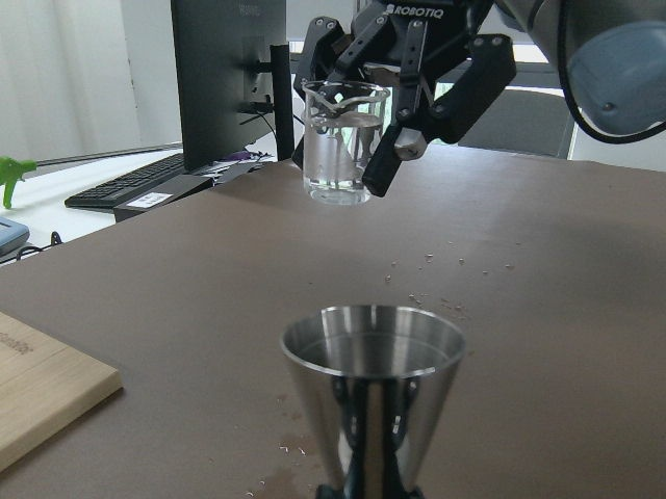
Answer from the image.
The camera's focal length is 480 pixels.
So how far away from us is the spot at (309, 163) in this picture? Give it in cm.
27.1 cm

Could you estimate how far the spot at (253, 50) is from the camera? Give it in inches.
40.8 in

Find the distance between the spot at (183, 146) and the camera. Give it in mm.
858 mm

